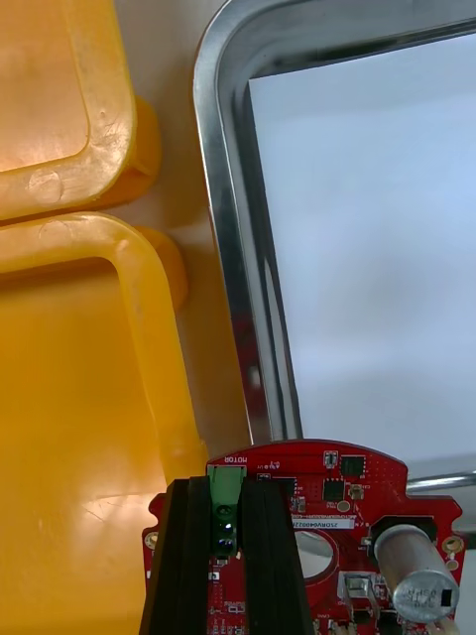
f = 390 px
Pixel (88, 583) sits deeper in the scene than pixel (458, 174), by 6.4 centimeters.
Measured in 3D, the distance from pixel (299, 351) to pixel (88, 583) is 20.0 centimeters.
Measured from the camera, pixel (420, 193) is 18.0 centimeters away.
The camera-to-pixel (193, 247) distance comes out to 19.5 centimeters.
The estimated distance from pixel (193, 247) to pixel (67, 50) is 10.6 centimeters.
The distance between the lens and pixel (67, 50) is 17.6 centimeters.
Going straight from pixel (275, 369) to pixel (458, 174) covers 12.5 centimeters.
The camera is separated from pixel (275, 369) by 19.5 centimeters.
